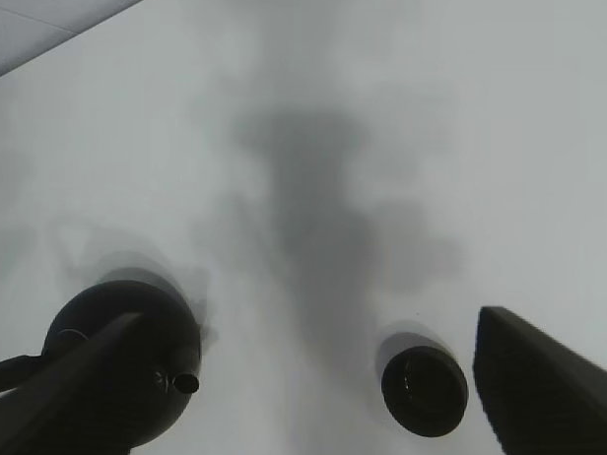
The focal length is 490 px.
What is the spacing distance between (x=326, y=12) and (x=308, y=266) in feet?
0.61

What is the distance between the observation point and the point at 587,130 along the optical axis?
0.28m

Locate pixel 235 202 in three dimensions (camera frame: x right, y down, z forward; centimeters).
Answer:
(-5.1, -1.9, 36.9)

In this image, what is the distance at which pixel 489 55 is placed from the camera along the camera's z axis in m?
0.30

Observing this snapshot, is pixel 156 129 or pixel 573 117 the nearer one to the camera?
pixel 573 117

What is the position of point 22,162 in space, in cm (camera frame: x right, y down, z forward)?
(-25.7, -5.9, 45.3)

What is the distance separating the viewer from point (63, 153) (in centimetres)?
43.4

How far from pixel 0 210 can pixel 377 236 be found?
0.36 meters

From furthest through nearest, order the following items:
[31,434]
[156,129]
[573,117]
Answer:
[156,129], [573,117], [31,434]

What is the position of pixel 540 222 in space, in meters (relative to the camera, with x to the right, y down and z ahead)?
(0.138, -0.003, 0.291)

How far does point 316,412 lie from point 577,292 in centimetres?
19.2

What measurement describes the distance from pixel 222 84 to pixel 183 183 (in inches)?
3.24

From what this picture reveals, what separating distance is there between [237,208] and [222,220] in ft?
0.05

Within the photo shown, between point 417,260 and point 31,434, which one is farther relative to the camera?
point 417,260

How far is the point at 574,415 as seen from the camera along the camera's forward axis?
0.267 ft

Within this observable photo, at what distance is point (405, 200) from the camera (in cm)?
32.8

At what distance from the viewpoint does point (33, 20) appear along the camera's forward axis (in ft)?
1.33

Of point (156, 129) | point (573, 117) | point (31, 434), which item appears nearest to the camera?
point (31, 434)

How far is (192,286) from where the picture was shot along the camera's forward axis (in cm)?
38.9

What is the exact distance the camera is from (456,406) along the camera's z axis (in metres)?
0.31

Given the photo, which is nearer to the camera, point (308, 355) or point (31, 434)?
point (31, 434)

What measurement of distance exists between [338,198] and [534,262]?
131 mm

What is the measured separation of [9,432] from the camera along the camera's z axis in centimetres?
7.1
